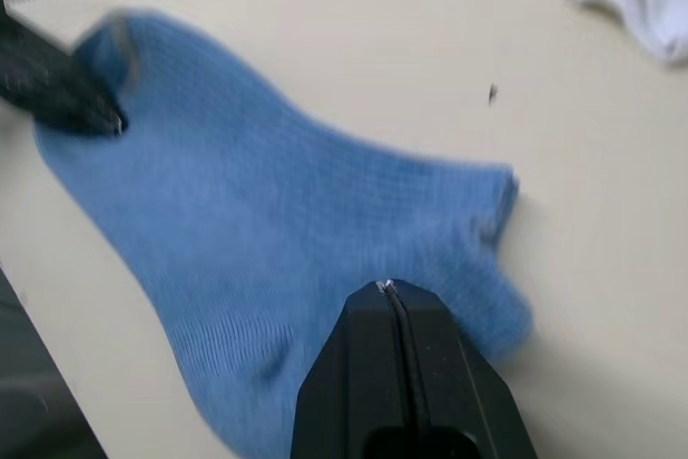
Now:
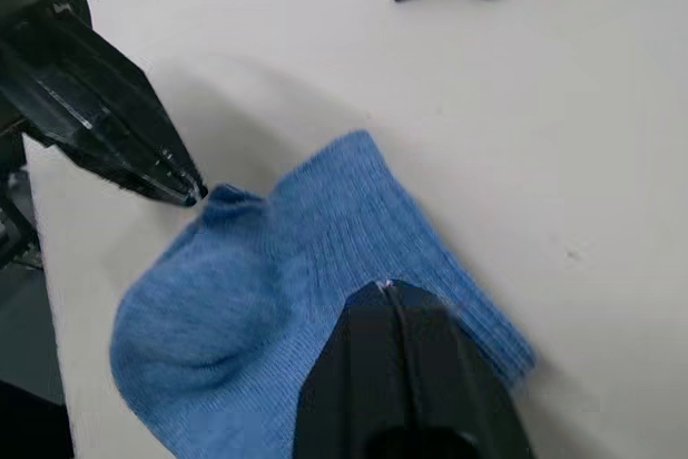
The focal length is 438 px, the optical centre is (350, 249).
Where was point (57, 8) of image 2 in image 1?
out of view
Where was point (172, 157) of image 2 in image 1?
moved
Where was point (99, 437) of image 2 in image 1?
[17, 237]
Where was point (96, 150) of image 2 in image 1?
moved
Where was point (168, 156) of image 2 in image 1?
moved
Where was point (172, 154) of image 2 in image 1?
moved
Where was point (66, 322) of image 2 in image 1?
out of view
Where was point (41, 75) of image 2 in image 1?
out of view
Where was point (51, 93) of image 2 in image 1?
out of view
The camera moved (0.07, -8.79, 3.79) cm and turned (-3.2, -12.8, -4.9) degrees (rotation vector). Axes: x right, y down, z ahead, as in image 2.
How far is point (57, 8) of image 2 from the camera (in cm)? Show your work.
Match in image 1: out of view, so can't triangulate
Estimated depth: about 13.0 cm
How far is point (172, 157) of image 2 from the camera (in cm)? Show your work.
Match in image 1: it moved, so can't triangulate
Estimated depth: about 11.8 cm
